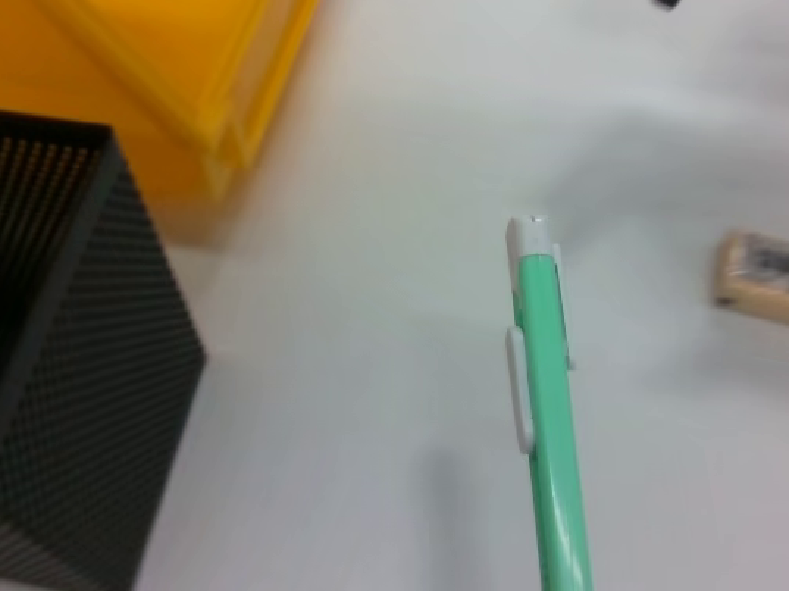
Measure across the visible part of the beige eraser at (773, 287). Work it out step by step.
True size ≈ 2.4 cm
Endpoints: (766, 320), (785, 242)
Apparent size = √((785 - 766)² + (320 - 242)²) = 80 px
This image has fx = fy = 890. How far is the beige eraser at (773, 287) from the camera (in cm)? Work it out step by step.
Distance = focal length · true size / apparent size = 890 · 2.4 / 80 = 26.7 cm
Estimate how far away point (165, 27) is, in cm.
33.6
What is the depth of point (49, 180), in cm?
19.4
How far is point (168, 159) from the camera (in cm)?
24.6
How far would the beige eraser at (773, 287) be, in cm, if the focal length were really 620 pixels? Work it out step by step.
Distance = focal length · true size / apparent size = 620 · 2.4 / 80 = 18.6 cm
